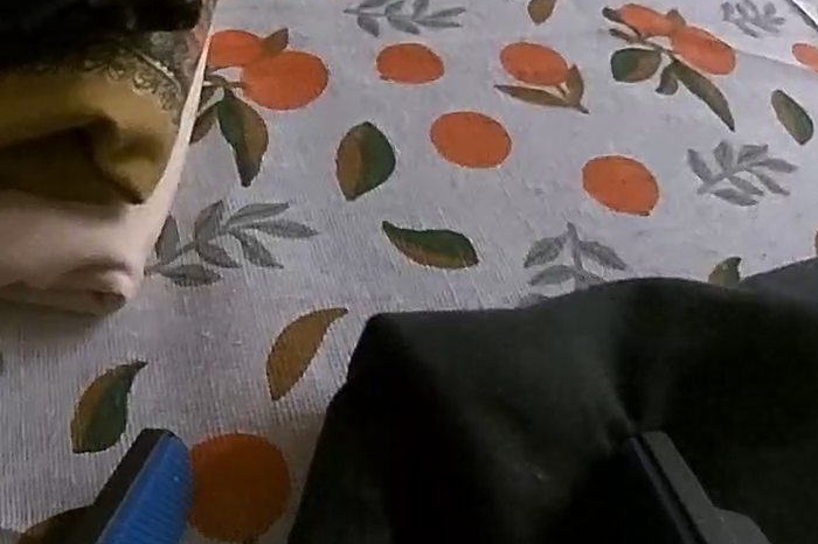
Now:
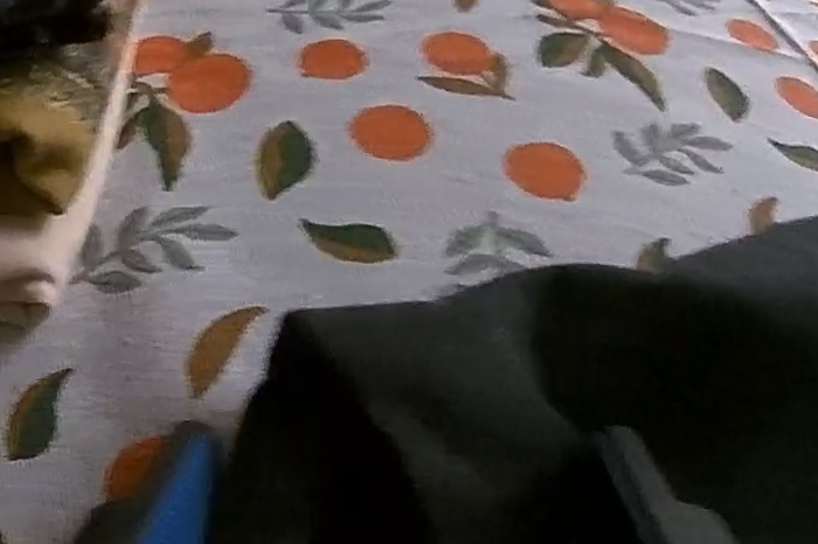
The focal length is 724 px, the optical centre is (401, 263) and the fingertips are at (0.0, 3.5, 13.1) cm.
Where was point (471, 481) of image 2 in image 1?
[546, 489]
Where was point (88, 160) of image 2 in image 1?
[169, 150]
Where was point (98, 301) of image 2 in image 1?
[174, 294]
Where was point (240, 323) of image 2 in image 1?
[321, 324]
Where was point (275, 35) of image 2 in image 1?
[351, 36]
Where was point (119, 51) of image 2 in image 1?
[200, 43]
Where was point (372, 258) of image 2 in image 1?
[453, 264]
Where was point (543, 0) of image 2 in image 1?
[615, 15]
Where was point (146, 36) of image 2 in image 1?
[220, 30]
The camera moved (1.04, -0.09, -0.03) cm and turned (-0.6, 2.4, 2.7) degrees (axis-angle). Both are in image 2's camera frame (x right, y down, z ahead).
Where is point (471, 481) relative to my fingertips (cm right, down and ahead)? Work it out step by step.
Same point in image 1: (546, 489)
Lens distortion: too large to triangulate
Depth by eye ~ 10.3 cm
Right of the camera = (x - centre x) * depth / focal length = (471 - 401) * 10.3 / 724 = 1.0 cm
Down from the camera = (y - centre y) * depth / focal length = (481 - 263) * 10.3 / 724 = 3.1 cm
Offset = (right, down, depth) - fingertips = (1.0, 3.1, 10.3) - (0.0, 3.5, 13.1) = (1.0, -0.4, -2.8) cm
If I closed now, would that point be between the fingertips? maybe
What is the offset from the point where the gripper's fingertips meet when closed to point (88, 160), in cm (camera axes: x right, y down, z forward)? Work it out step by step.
Same point in image 1: (169, 150)
Lens distortion: too large to triangulate
Depth by eye ~ 13.6 cm
Right of the camera ~ -6.3 cm
Down from the camera ~ -2.1 cm
Offset = (right, down, depth) - fingertips = (-6.3, -2.1, 13.6) - (0.0, 3.5, 13.1) = (-6.3, -5.6, 0.5) cm
If I closed now, would that point be between the fingertips? no
